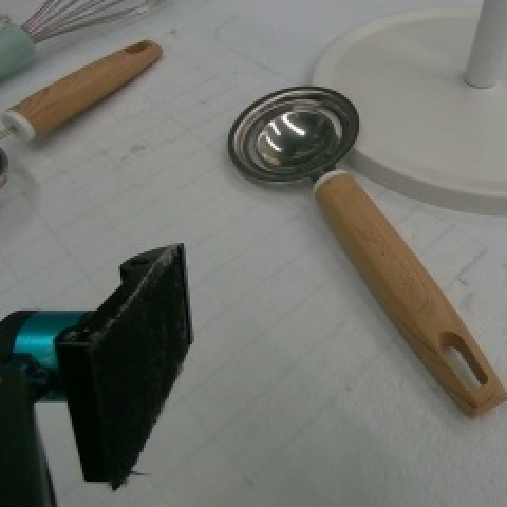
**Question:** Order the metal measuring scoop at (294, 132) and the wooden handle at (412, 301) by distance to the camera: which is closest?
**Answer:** The wooden handle.

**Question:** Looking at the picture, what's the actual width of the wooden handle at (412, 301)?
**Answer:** Roughly 22 millimeters.

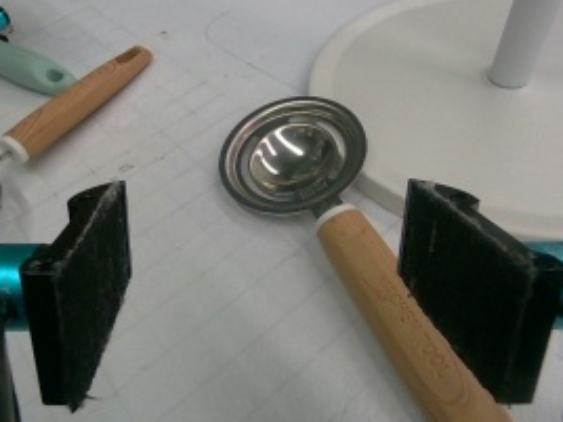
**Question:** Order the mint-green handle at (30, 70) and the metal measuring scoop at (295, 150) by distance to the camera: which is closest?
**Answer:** The metal measuring scoop.

